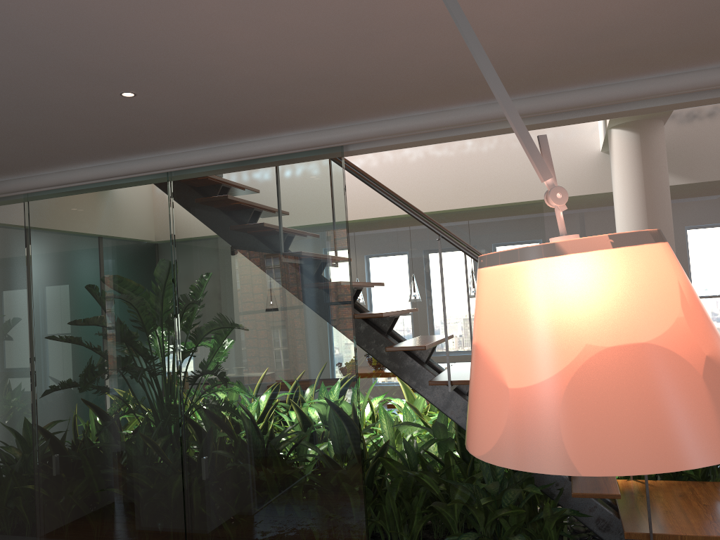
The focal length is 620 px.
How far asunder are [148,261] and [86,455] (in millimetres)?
1056

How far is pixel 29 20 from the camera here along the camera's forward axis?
159 centimetres

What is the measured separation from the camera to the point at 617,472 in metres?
0.61

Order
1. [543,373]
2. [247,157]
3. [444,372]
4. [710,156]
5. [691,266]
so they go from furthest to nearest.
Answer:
[691,266], [710,156], [444,372], [247,157], [543,373]

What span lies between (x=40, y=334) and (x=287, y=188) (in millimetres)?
1598

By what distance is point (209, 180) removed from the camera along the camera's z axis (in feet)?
9.92

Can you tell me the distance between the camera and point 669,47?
2.06 meters

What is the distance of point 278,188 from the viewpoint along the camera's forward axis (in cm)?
291

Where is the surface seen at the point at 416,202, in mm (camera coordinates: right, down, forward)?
(462, -548, 5087)

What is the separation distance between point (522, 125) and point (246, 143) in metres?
2.23

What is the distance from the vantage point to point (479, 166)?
4933 millimetres

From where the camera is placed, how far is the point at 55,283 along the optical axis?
3.30 m

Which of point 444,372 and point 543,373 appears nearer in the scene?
point 543,373

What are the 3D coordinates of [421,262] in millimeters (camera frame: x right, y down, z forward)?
(514, -62, 5208)

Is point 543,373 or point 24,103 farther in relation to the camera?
point 24,103

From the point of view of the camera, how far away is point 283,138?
9.17 feet

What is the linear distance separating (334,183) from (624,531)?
195 cm

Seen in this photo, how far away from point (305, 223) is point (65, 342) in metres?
1.48

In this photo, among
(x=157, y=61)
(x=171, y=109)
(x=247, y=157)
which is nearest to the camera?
(x=157, y=61)

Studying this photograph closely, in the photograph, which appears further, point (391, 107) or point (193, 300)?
point (193, 300)

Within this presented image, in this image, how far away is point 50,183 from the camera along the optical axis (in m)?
3.21

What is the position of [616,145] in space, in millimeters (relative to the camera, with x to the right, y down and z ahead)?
(1610, -779, 3916)

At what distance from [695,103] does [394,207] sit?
287 cm
